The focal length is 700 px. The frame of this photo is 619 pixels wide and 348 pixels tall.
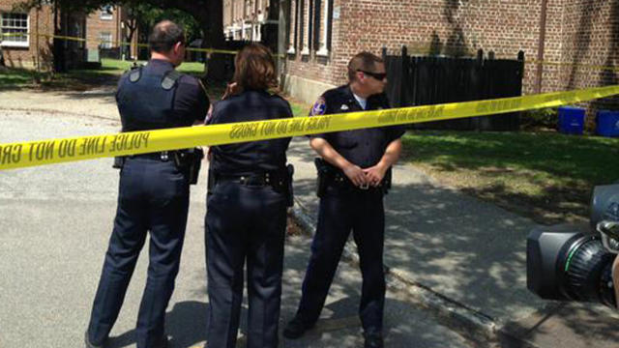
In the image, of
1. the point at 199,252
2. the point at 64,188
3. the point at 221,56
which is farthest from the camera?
the point at 221,56

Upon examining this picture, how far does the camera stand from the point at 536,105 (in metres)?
5.21

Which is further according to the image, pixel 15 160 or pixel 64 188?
pixel 64 188

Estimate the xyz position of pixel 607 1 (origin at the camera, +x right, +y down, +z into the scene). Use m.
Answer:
(6.93, -4.01, 16.19)

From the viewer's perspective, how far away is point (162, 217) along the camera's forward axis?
410 centimetres

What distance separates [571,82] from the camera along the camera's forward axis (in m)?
18.1

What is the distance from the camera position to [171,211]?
4.11 meters

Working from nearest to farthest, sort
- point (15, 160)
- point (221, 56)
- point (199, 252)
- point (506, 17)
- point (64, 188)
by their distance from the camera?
point (15, 160), point (199, 252), point (64, 188), point (506, 17), point (221, 56)

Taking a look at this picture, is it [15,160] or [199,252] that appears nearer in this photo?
[15,160]

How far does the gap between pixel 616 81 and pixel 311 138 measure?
13678 mm

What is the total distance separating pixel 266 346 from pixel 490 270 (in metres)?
2.70

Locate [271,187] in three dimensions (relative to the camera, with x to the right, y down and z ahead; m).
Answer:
(-0.21, 0.07, 3.86)

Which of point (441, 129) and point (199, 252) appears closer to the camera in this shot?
point (199, 252)

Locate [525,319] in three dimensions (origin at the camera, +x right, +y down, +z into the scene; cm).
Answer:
(152, 102, 491)

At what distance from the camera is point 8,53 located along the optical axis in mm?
36031

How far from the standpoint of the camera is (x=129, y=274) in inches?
168

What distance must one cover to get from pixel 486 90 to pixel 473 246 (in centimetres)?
1021

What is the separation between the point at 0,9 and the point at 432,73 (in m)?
28.1

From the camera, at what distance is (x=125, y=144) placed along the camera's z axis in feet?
11.4

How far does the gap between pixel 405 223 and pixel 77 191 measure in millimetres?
4117

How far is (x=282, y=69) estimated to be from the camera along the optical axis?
1022 inches

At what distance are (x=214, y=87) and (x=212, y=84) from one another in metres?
1.16

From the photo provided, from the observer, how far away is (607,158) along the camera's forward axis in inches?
465
